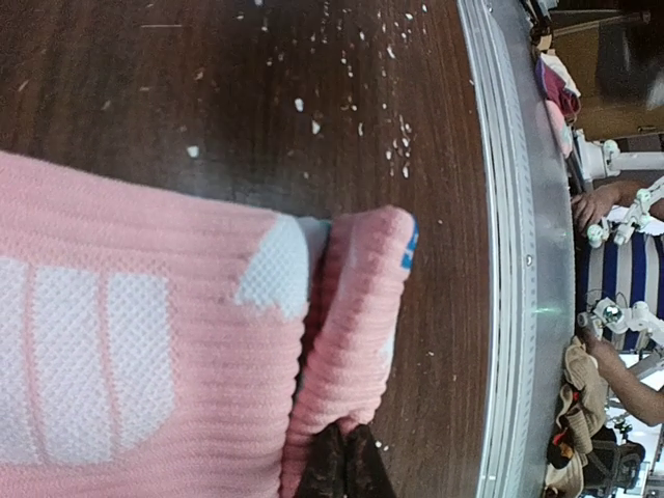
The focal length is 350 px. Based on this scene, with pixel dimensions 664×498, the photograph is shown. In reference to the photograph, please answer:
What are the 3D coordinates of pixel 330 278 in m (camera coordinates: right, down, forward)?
(-0.003, 0.005, 0.088)

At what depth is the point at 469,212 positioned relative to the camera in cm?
19.8

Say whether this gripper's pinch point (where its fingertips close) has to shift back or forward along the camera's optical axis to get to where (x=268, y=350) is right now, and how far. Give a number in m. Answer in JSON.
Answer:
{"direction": "back", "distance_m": 0.019}

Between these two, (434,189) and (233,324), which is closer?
(233,324)

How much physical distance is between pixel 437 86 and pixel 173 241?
17.6 centimetres

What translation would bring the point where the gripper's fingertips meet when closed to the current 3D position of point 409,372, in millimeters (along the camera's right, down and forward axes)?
(28, -4, 51)

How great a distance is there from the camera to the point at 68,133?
0.184 feet

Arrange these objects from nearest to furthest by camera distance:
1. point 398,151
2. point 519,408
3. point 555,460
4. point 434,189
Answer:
point 398,151, point 434,189, point 519,408, point 555,460

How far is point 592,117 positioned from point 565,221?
241.2 centimetres

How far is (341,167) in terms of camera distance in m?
0.118

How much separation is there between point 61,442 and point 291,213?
0.273 feet

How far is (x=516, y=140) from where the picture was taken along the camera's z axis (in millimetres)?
291

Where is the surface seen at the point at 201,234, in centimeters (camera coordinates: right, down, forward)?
(-2.9, -0.5, 6.9)

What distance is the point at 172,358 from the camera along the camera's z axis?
0.064 metres

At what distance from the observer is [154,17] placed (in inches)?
2.67

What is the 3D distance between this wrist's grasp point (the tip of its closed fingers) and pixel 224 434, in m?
0.037

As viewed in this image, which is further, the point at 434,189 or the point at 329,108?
the point at 434,189

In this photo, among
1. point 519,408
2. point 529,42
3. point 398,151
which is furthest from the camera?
point 529,42

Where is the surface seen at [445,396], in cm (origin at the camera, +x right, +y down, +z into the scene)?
(5.5, 7.2, 16.9)

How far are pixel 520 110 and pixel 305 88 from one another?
32.0 centimetres

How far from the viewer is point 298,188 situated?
0.104 metres

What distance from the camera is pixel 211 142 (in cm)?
8.3

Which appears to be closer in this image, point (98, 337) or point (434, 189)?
point (98, 337)

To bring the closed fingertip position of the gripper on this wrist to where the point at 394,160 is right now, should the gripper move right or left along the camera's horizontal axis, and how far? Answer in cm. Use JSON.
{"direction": "right", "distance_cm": 2.2}

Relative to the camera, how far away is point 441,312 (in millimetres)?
166

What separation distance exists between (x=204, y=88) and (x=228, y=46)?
0.058ft
